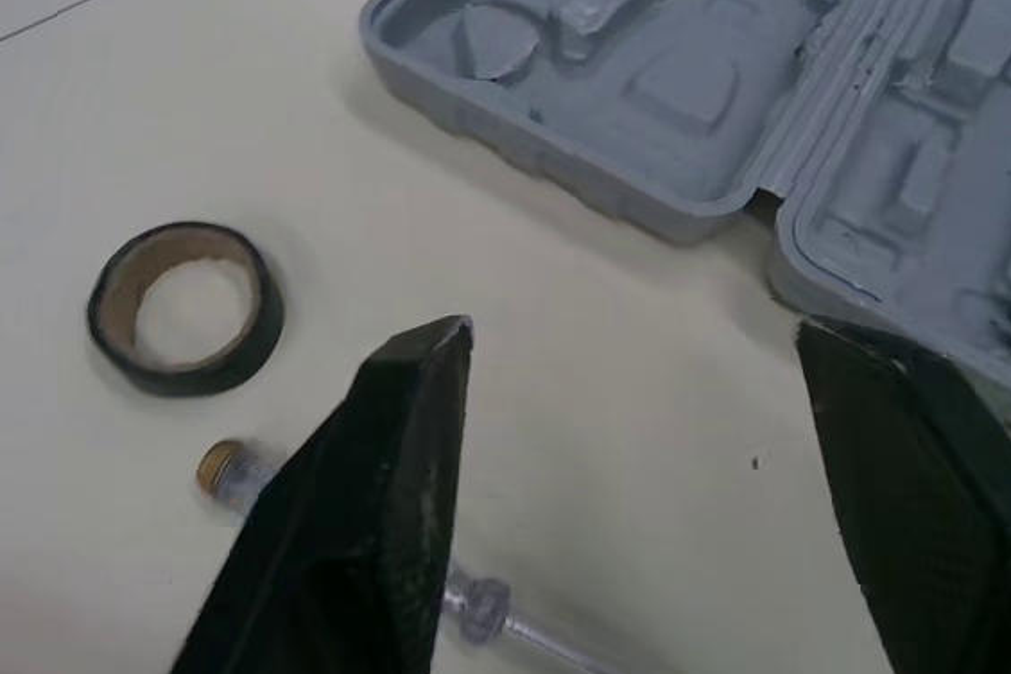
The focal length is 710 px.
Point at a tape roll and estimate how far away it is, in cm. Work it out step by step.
Location: (169, 246)
Endpoints: (124, 245), (253, 374)
Size in pixels = √((253 − 124)² + (374 − 245)²) = 182 px
True size ≈ 4.7 cm
Distance = focal length × true size / size in pixels = 710 × 4.7 / 182 = 18.3 cm
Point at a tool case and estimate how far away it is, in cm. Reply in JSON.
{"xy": [683, 27], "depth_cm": 23.1}
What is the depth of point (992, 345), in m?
0.177
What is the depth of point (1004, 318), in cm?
18.2
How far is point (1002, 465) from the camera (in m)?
0.062
